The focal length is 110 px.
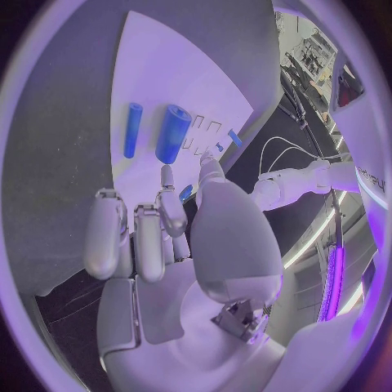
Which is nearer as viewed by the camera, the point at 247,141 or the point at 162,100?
the point at 162,100

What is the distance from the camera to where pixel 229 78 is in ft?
0.456

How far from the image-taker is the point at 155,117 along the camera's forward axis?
0.383ft

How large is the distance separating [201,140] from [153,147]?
0.089 m

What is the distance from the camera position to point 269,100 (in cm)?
32.2

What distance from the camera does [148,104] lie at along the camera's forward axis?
9.9cm

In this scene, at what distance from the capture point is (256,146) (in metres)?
0.639

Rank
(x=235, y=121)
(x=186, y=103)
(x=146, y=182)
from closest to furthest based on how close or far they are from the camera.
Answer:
(x=186, y=103) < (x=146, y=182) < (x=235, y=121)

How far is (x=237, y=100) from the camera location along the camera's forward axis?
0.199 meters

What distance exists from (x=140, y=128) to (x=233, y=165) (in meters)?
0.775

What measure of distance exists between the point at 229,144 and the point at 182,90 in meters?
0.298

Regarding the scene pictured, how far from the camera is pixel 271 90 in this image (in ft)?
0.884

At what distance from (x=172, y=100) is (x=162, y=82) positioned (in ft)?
0.085

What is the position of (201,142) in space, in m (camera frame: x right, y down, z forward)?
(0.020, -0.080, 0.199)

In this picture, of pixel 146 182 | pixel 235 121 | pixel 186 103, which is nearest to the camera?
pixel 186 103

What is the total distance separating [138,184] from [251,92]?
31.3 centimetres

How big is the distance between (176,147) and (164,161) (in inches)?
0.98

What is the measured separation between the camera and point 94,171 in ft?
0.347

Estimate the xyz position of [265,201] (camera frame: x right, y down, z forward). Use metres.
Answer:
(0.252, 0.017, 0.329)

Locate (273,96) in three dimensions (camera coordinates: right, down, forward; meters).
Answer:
(0.342, -0.334, 0.312)

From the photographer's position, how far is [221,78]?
13.1 centimetres

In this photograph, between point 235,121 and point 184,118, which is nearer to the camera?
point 184,118

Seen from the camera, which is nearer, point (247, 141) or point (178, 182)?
point (178, 182)
